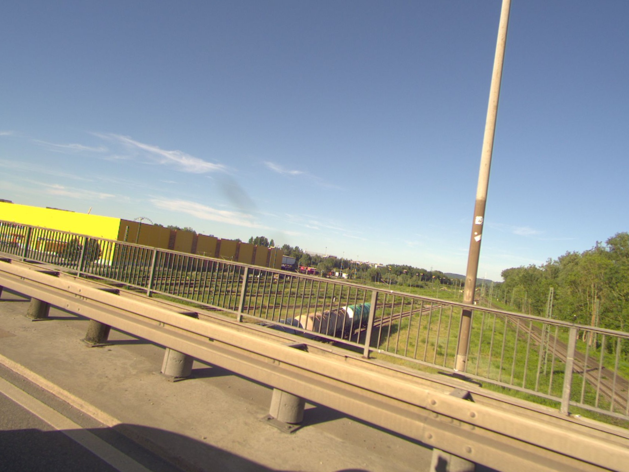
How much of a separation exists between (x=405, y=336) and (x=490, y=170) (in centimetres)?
6308

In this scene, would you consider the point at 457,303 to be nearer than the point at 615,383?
Yes

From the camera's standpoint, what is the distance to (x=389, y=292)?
5.49 m

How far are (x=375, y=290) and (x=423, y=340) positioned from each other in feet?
195

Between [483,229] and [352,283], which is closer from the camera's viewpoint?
[483,229]

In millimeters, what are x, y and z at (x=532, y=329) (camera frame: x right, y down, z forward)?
(2628, 1090, 4579)

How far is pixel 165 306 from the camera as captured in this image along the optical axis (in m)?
59.4

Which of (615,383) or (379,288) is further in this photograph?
(615,383)

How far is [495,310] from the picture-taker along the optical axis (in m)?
4.73

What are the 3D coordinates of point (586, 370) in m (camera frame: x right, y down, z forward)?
(43.38, 20.63, 60.05)

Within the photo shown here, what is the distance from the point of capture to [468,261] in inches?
207

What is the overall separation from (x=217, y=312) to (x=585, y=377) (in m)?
52.9

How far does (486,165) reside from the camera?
17.6 ft

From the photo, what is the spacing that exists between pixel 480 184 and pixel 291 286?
3.27 meters

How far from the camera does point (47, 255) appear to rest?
1015 centimetres

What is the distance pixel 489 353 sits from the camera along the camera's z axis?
5842 cm

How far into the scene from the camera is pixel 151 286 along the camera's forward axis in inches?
321

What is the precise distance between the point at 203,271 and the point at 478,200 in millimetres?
5068

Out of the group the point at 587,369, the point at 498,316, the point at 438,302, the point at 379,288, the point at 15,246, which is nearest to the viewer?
the point at 498,316

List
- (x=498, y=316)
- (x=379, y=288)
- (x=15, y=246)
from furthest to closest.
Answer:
(x=15, y=246) → (x=379, y=288) → (x=498, y=316)

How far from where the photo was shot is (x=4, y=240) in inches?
442

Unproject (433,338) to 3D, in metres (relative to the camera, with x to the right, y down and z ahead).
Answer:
(20.38, 16.89, 65.34)

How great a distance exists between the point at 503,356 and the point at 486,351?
300 centimetres
